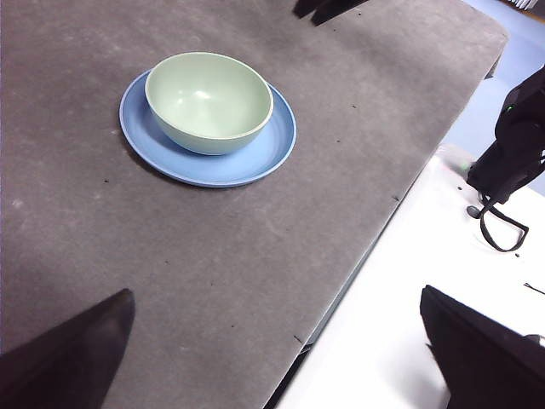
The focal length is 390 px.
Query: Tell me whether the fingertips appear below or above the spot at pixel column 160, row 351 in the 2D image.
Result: Above.
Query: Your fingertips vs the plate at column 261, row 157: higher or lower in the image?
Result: Lower.
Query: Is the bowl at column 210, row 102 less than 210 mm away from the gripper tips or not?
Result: Nope.
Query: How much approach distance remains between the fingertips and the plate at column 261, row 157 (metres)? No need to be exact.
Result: 0.35 m.
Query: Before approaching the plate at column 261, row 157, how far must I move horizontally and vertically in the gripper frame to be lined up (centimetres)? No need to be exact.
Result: Left by 2 cm and down by 4 cm.
